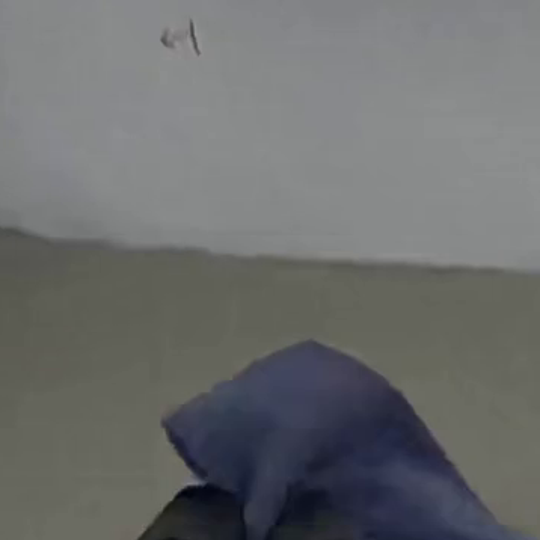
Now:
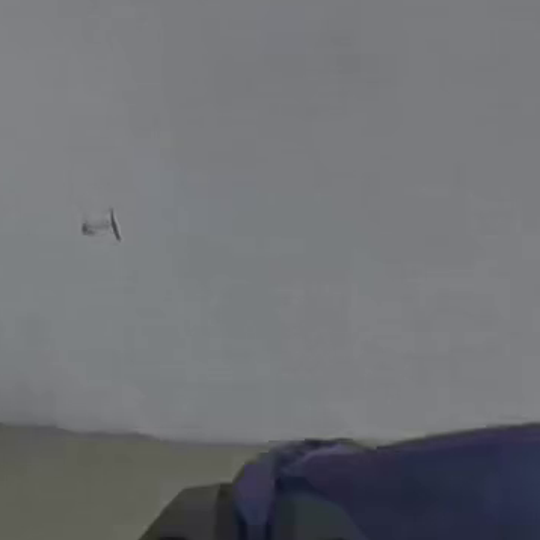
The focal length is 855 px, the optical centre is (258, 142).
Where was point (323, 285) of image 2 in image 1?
[387, 98]
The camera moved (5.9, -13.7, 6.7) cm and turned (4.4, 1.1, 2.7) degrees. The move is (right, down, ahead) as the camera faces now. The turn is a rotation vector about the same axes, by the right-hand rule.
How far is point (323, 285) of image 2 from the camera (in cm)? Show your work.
Same point in image 1: (387, 98)
Lens distortion: small
Without the rotation = (387, 98) rotated by (-4.4, -1.1, -2.7) degrees = (369, 158)
Shift in y = 158 - 285 = -127 px
Pixels from centre = 158 - 142 = 16 px
Depth = (focal length · move down - pixels from centre · move ahead) / shift = (855 · (-13.7) - 16 · 6.7) / (-127) = (-11713.5 - 107.2) / (-127) = -11820.7 / (-127) = 93.1 cm
